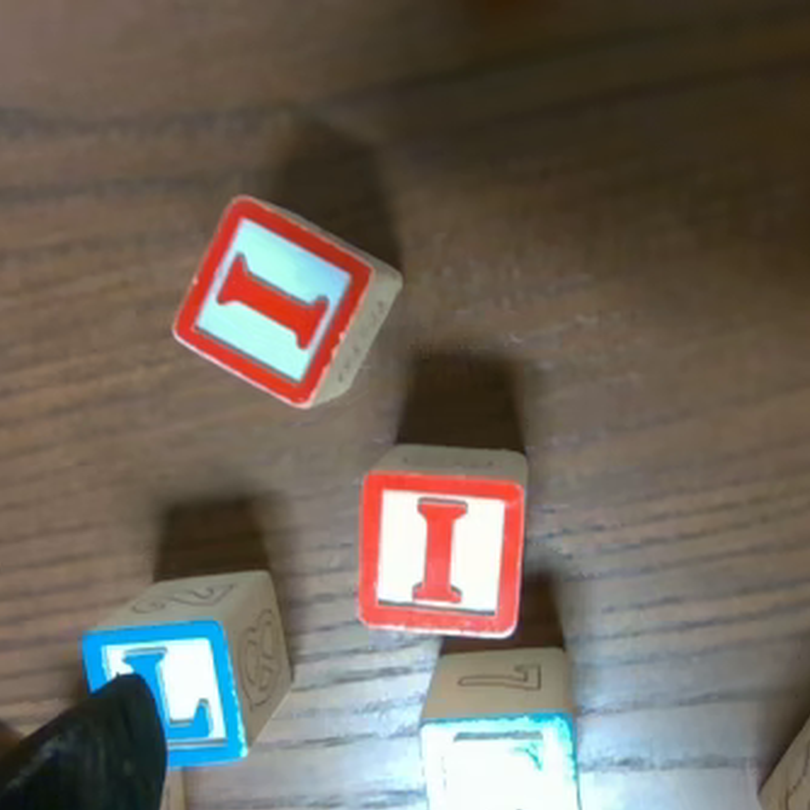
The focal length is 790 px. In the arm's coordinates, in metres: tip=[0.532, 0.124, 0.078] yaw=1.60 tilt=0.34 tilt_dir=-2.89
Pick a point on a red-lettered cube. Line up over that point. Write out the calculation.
Red-lettered cube: at (445, 495)
Where the gripper would land: (500, 595)
Error right in the picture ≈ -0.010 m
Error up in the picture ≈ 0.019 m
Picture right, in the arm's axes = (cos(yaw), sin(yaw)) = (cos(1.60), sin(1.60)) = (-0.029, 1.000)
Picture up, in the arm's axes = (-sin(yaw), cos(yaw)) = (-1.000, -0.029)
Move = error right × picture right + error up × picture up = -0.010 × (-0.029, 1.000) + 0.019 × (-1.000, -0.029) = (-0.019, -0.011) m
New position = tip + move = (0.532, 0.124) + (-0.019, -0.011) = (0.513, 0.113) m
Length of the move = √((-0.019)² + (-0.011)²) = 0.022 m
Lined up already (within 0.02 m)? 0.022 ≥ 0.02, so no
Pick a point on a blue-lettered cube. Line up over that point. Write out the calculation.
Blue-lettered cube: at (498, 736)
Where the gripper would land: (500, 595)
Error right in the picture ≈ -0.001 m
Error up in the picture ≈ -0.028 m
Picture right, in the arm's axes = (cos(yaw), sin(yaw)) = (cos(1.60), sin(1.60)) = (-0.029, 1.000)
Picture up, in the arm's axes = (-sin(yaw), cos(yaw)) = (-1.000, -0.029)
Move = error right × picture right + error up × picture up = -0.001 × (-0.029, 1.000) + (-0.028) × (-1.000, -0.029) = (0.028, 0.000) m
New position = tip + move = (0.532, 0.124) + (0.028, 0.000) = (0.560, 0.124) m
Length of the move = √(0.028² + 0.000²) = 0.028 m
Lined up already (within 0.02 m)? 0.028 ≥ 0.02, so no
